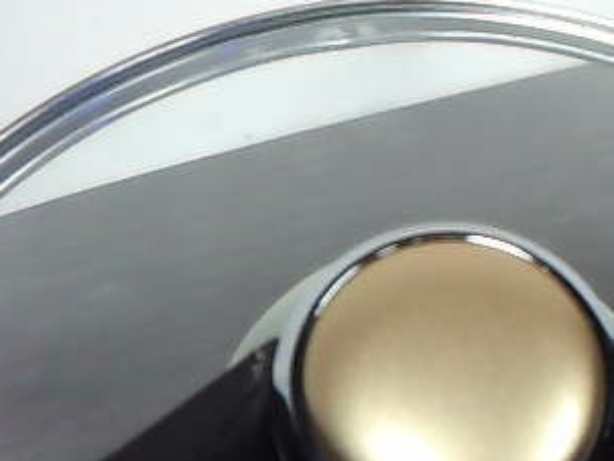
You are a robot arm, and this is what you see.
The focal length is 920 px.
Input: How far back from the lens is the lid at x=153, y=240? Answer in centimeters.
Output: Estimated at 80.6 centimeters.
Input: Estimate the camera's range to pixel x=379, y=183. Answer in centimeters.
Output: Somewhere near 78.4 centimeters.
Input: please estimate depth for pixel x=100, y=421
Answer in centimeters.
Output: Roughly 65.9 centimeters from the viewpoint.
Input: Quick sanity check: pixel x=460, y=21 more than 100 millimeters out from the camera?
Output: yes
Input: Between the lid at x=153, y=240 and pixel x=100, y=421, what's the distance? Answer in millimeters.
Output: They're about 189 millimeters apart.
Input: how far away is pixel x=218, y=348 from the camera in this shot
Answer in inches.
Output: Around 26.9 inches.
